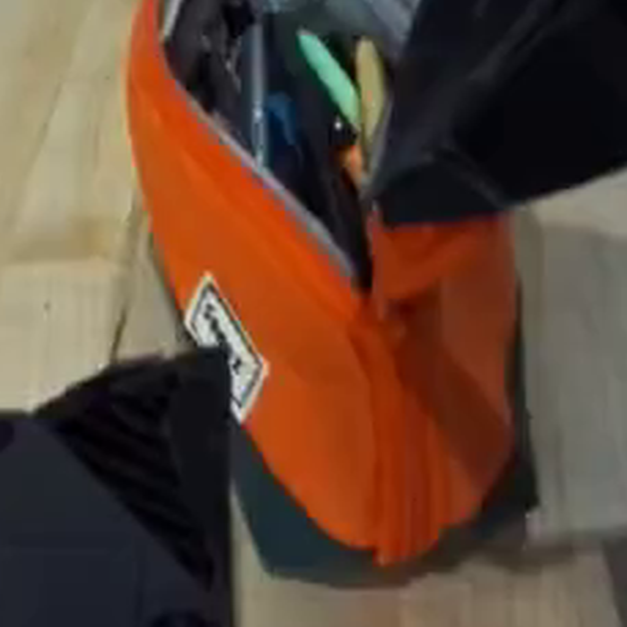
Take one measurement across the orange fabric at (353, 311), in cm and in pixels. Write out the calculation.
True span ~ 13.3 cm
Endpoints: (130, 72), (502, 470)
Span in the image = sqrt((502 - 130)**2 + (470 - 72)**2) = 545 px
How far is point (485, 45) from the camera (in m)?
0.155
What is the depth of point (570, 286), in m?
0.319
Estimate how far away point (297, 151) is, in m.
0.314
